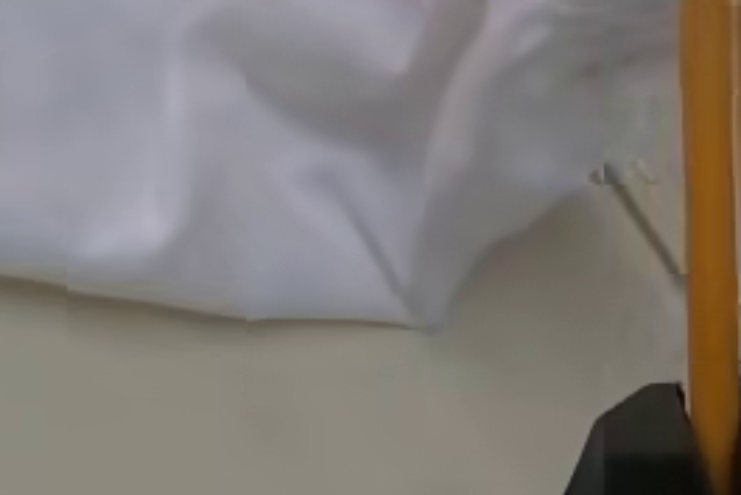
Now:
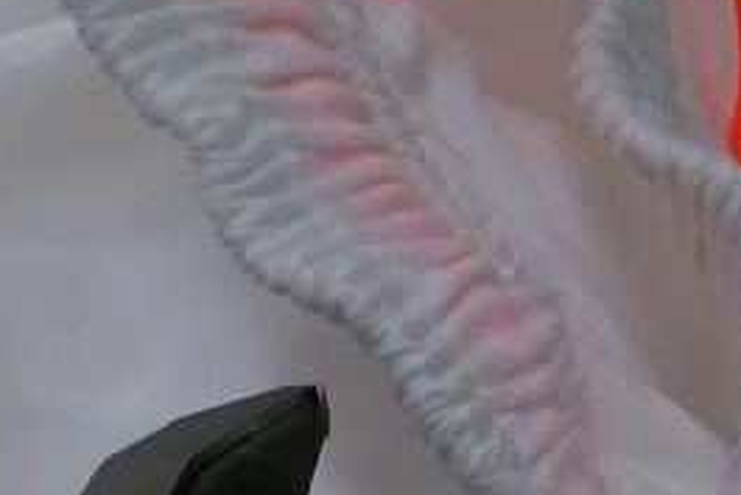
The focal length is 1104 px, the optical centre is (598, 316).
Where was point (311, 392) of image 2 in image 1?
on the gripper
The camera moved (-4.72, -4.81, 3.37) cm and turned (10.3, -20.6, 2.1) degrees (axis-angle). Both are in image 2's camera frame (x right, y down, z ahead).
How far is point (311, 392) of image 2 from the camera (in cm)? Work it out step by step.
Match in image 1: it moves with the camera, so can't triangulate
Estimated depth: about 8.6 cm
